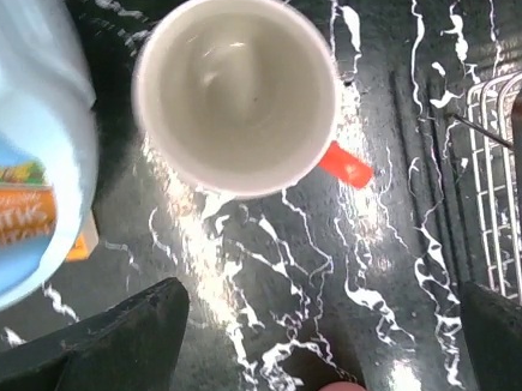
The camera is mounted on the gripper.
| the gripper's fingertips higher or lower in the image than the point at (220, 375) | Higher. |
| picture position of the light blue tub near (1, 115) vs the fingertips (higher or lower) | Higher. |
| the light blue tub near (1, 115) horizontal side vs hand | Left. |
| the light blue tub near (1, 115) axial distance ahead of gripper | 61 millimetres. |
